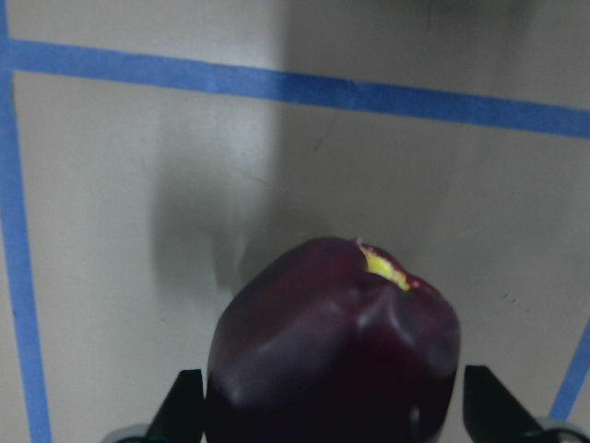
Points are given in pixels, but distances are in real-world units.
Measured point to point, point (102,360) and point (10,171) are 0.087 m apart.
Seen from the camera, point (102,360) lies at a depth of 0.186 m.
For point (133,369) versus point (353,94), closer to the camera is point (353,94).
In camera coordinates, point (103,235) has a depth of 0.165 m.
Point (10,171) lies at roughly 0.155 m from the camera.
